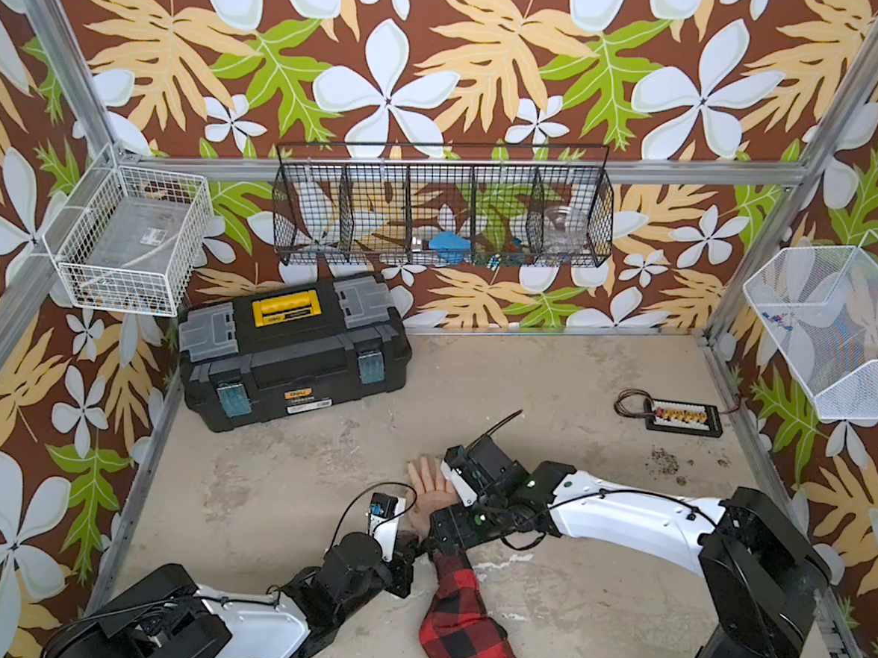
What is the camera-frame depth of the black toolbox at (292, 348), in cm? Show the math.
Edges: (280, 286), (305, 409)
True size ≈ 24.3 cm
Apparent size = √((305 − 280)² + (409 − 286)²) = 126 px
Focal length ≈ 550 px
Depth = focal length × true size ÷ apparent size = 550 × 24.3 ÷ 126 = 106.1 cm
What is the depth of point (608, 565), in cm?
90.5
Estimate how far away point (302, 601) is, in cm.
67.7
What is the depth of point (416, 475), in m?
0.969
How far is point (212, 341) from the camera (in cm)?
96.4
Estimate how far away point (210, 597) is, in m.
0.514
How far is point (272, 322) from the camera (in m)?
1.001
